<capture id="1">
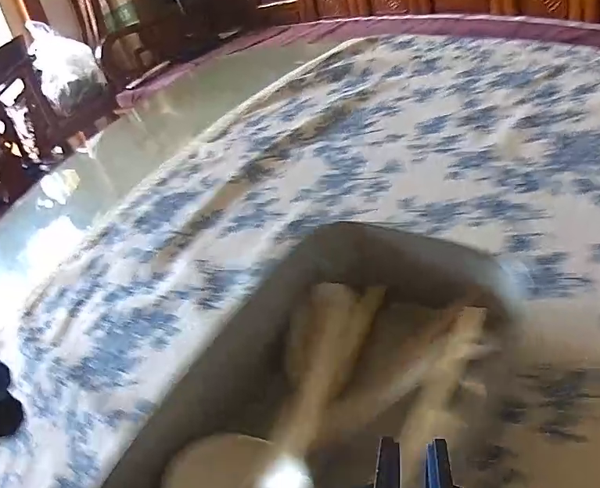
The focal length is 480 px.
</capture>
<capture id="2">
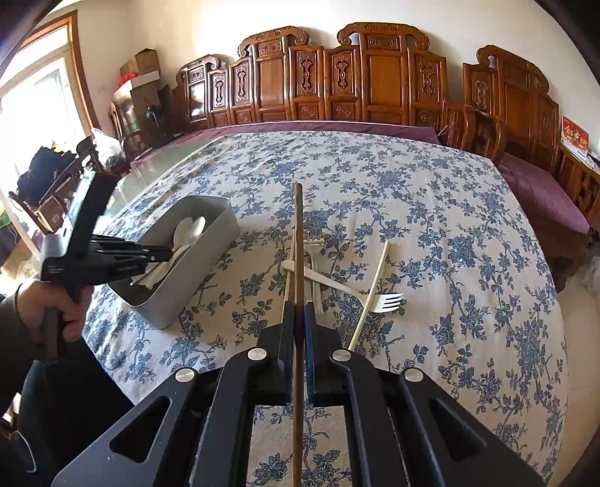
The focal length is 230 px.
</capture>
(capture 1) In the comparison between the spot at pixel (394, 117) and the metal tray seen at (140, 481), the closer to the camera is the metal tray seen at (140, 481).
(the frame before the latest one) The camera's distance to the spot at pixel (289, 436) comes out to 20.7cm.
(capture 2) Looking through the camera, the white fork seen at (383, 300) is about 23.4cm away.
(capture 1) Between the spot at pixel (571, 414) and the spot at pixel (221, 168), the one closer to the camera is the spot at pixel (571, 414).
